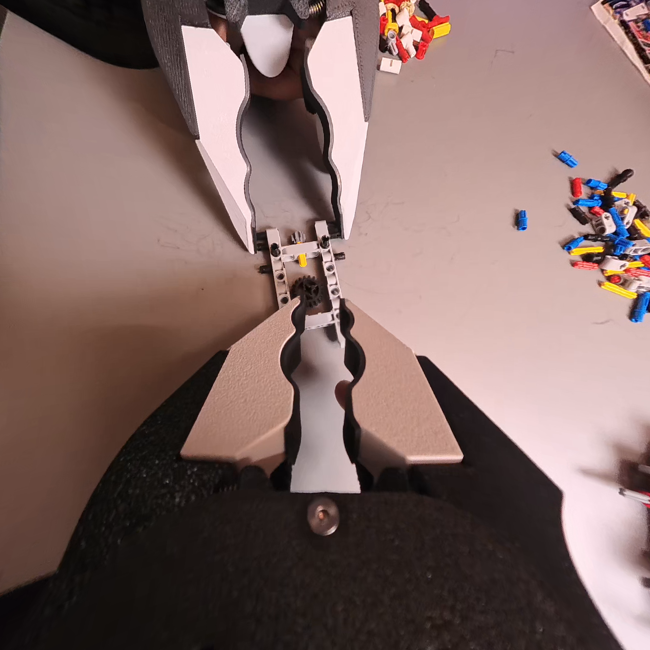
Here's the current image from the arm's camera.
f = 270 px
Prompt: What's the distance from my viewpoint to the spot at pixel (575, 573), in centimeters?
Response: About 4.6 centimeters from the camera.

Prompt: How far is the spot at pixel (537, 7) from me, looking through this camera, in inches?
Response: About 10.0 inches from the camera.

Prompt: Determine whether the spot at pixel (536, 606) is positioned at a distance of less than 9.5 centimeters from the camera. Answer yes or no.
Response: Yes

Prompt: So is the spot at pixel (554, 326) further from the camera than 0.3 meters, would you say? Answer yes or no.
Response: No

